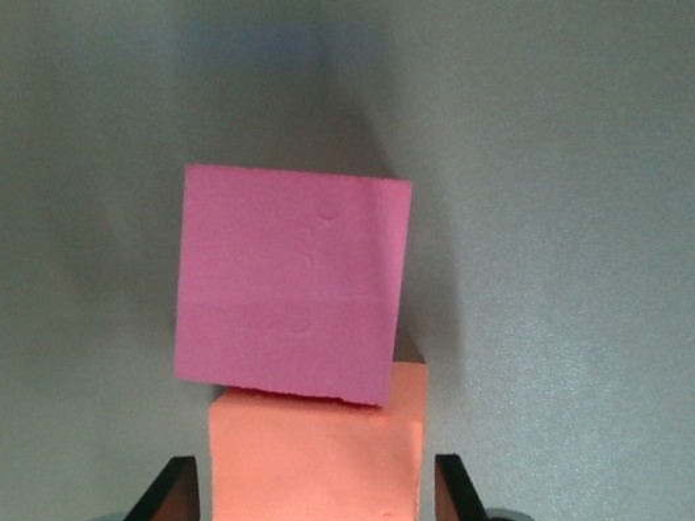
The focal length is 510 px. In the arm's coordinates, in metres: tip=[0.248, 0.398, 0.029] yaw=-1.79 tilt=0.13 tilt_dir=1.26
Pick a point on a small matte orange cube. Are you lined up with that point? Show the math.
Small matte orange cube: pixel (318, 494)
Spot straight below the gripper: (316, 470)
Gap right in the image ~ 0.005 m
Gap up in the image ~ 0.005 m (as if seen from straight overhead; perspective puts the point's pixel below the landing spot)
Image right, in the arm's axes = (cos(yaw), sin(yaw)) = (cos(-1.79), sin(-1.79)) = (-0.217, -0.976)
Image up, in the arm's axes = (-sin(yaw), cos(yaw)) = (0.976, -0.217)
Move = gap right * image right + gap up * image up = 0.005 * (-0.217, -0.976) + 0.005 * (0.976, -0.217) = (0.004, -0.006) m
New position = tip + move = (0.248, 0.398) + (0.004, -0.006) = (0.252, 0.392) m
Length of the move = sqrt(0.004**2 + (-0.006)**2) = 0.007 m
Lined up (within 0.02 m)? 0.007 < 0.02, so yes
